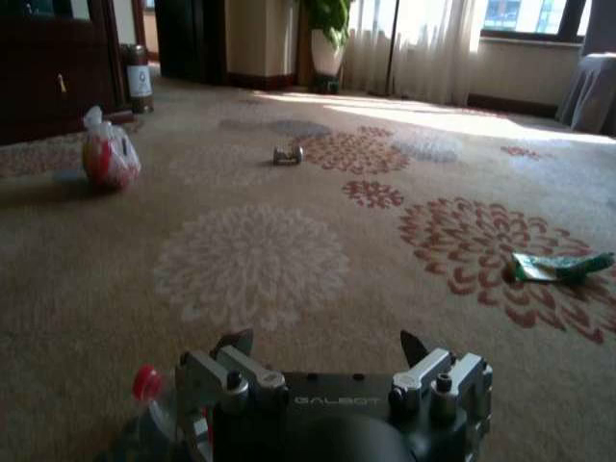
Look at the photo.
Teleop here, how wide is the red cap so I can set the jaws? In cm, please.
Around 3.6 centimetres across.
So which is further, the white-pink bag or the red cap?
I'd go with the white-pink bag.
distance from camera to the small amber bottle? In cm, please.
Somewhere near 123.4 centimetres.
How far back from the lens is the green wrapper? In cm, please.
That's 71.1 centimetres.
